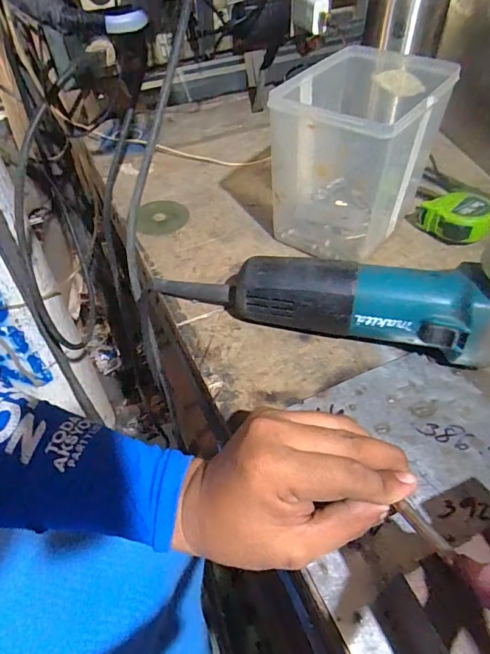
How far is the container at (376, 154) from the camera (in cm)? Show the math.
Endpoints: (359, 45), (359, 262)
Actual size ≈ 23.3 cm
Size in the image = 262 − 45 = 217 px
Focal length ≈ 430 px
Distance = focal length × actual size ÷ size in the image = 430 × 23.3 ÷ 217 = 46.2 cm
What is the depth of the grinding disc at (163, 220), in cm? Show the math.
Endpoints: (137, 217), (189, 217)
Actual size ≈ 6.3 cm
Size in the image = 189 − 137 = 52 px
Distance = focal length × actual size ÷ size in the image = 430 × 6.3 ÷ 52 = 52.1 cm
